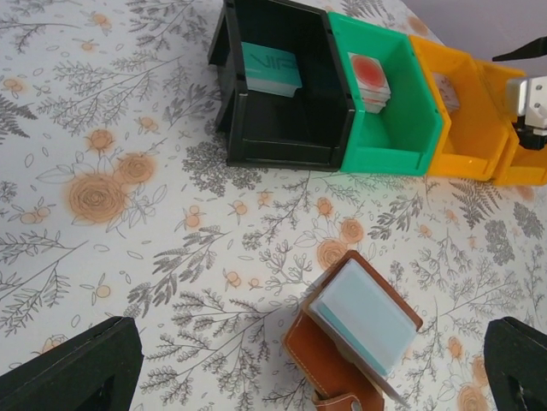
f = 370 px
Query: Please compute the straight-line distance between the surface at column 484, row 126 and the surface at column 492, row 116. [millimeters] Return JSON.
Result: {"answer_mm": 16}
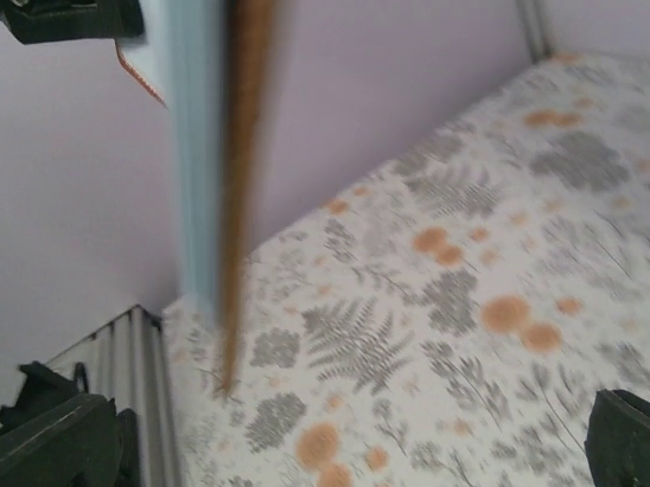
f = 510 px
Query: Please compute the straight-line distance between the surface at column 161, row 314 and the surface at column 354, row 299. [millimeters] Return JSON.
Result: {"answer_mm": 357}
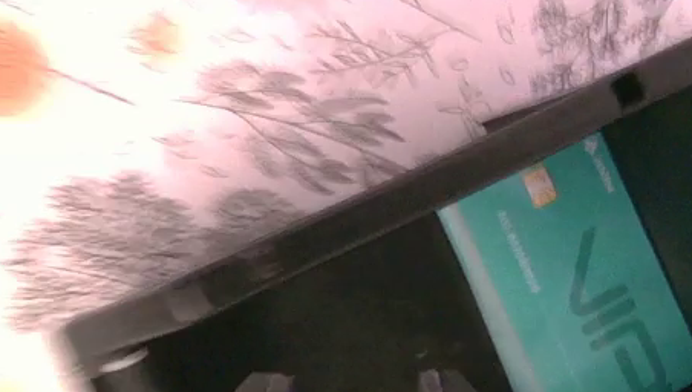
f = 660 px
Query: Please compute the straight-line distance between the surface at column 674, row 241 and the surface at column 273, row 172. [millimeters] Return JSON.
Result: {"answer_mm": 126}
